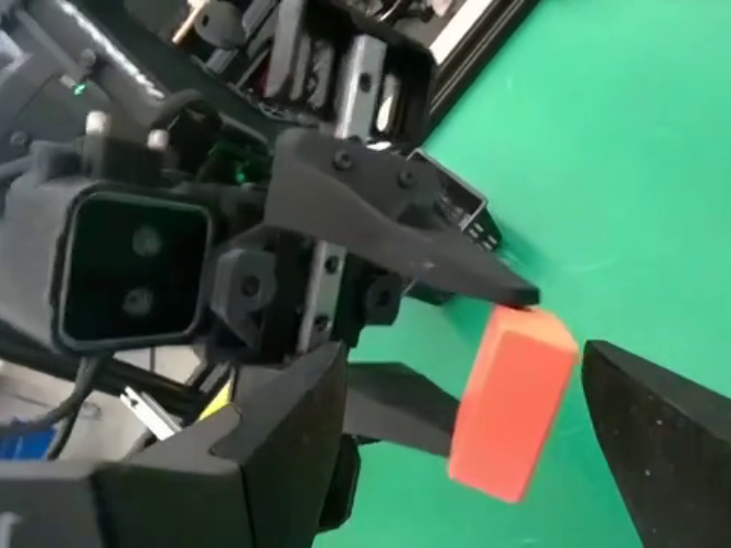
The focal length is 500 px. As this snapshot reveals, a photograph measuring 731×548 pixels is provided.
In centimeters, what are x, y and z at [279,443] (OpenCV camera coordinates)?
(-1.1, 2.3, 6.8)

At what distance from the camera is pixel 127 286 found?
0.146 meters

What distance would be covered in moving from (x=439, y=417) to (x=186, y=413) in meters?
0.622

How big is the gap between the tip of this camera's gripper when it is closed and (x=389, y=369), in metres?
0.037

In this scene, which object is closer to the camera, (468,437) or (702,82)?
(468,437)

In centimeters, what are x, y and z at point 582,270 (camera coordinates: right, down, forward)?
(16.0, -0.3, 34.7)

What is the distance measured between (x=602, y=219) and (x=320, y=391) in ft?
1.097

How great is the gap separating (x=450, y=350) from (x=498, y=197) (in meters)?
0.154

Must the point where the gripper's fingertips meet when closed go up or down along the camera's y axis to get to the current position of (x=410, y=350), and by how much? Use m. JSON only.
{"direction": "down", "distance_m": 0.050}

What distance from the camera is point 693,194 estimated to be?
0.310 m

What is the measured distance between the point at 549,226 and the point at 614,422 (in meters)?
0.330

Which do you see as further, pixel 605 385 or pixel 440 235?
pixel 440 235

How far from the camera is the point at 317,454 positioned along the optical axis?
0.084 metres

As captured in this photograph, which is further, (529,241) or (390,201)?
(529,241)

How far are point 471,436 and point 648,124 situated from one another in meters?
0.371

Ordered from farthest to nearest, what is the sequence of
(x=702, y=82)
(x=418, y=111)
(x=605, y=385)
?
(x=702, y=82) > (x=418, y=111) > (x=605, y=385)

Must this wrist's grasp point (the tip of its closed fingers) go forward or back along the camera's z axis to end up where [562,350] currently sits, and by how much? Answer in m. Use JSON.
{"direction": "back", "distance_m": 0.024}

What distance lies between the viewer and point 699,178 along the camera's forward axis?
1.021 feet

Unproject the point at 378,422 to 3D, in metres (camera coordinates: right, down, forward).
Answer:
(0.003, 0.037, 0.121)

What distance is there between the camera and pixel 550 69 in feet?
1.601

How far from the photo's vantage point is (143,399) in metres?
0.628

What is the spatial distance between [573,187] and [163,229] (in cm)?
33.7

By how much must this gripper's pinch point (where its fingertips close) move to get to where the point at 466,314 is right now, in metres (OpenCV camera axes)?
(0.065, 0.015, 0.304)

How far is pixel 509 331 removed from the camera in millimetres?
86

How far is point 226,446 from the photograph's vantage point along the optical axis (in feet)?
0.205

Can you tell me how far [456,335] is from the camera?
0.409 meters

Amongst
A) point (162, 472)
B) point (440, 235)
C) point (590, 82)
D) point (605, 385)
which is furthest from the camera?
point (590, 82)
